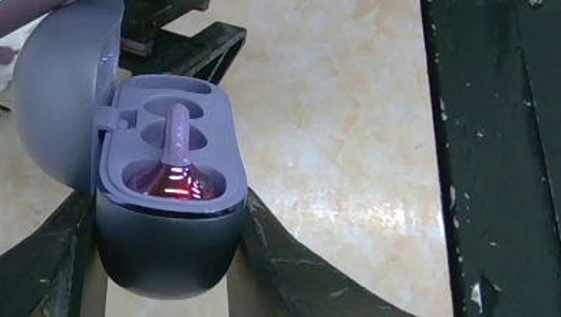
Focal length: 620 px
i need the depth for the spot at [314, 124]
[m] 0.447 meters
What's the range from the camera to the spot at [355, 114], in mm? 453 millimeters
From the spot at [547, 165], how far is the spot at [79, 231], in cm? 39.8 centimeters
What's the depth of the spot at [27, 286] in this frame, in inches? 3.2 inches
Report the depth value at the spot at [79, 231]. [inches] 4.1 inches
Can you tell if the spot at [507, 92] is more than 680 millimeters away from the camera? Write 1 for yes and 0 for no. 0
